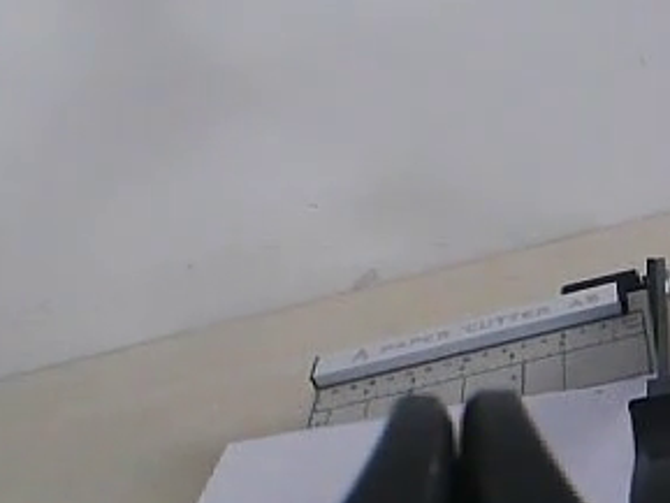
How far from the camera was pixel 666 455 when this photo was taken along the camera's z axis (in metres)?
0.32

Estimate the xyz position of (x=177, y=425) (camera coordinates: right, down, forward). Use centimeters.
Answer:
(-9.3, 10.3, 70.8)

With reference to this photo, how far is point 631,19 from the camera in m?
0.63

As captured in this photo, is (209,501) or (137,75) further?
(137,75)

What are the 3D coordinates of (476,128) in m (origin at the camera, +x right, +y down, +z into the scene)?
(0.086, -0.075, 0.689)

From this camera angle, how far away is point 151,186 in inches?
29.62

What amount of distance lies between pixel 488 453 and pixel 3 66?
2.202 ft

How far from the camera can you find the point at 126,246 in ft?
2.56

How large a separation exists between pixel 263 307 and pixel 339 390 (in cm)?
20.1

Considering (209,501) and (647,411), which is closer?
(647,411)

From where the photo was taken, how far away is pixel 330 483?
0.53 meters

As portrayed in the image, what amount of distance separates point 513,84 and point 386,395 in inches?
8.25

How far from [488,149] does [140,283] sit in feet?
0.85

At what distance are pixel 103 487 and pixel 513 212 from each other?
29.1 cm

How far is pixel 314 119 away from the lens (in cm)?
70.5

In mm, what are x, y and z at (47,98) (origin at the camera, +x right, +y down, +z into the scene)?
(-177, -96, 731)

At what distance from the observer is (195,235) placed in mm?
768

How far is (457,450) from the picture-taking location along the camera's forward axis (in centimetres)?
10.3

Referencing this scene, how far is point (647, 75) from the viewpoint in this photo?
0.65m

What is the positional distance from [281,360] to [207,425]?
62 mm

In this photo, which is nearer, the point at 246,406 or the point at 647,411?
the point at 647,411

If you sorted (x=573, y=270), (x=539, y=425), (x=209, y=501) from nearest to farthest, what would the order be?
(x=539, y=425) < (x=209, y=501) < (x=573, y=270)

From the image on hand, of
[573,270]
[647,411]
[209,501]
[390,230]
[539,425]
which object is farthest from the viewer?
[390,230]
